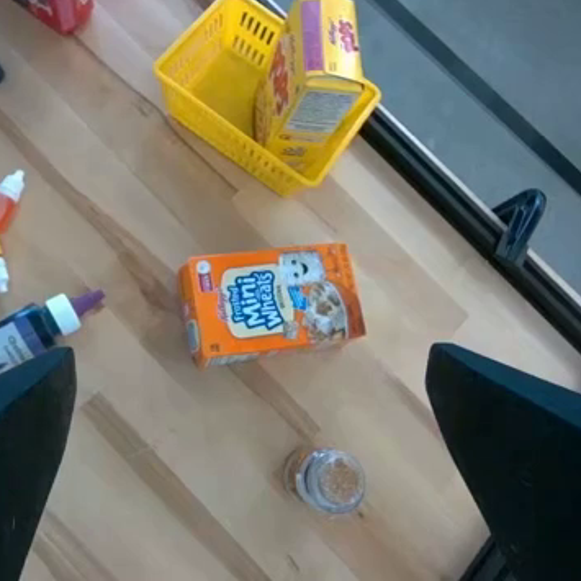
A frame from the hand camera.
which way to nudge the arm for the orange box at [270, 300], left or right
right
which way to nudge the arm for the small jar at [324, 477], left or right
right
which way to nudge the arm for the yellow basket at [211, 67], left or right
left
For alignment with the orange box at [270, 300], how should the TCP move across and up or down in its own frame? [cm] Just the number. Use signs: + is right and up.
[+2.8, -8.9]
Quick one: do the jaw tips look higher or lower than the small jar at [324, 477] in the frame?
Higher.
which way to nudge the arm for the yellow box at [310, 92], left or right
right
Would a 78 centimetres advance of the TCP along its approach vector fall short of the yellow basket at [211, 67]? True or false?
False.
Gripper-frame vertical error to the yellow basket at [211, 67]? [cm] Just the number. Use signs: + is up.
+6.7
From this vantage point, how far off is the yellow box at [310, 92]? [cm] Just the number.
34.6
